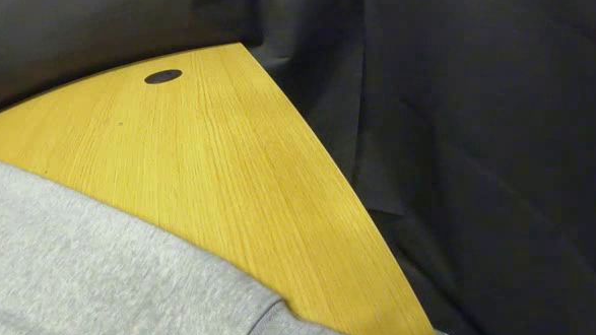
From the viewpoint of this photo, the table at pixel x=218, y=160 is 0.264 meters away.
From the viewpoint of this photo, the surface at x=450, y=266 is 0.630 meters away.
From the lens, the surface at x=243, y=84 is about 0.395 meters away.
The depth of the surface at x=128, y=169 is 0.255 meters.
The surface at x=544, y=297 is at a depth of 0.421 meters.
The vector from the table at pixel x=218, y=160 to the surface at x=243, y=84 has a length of 0.173 meters.
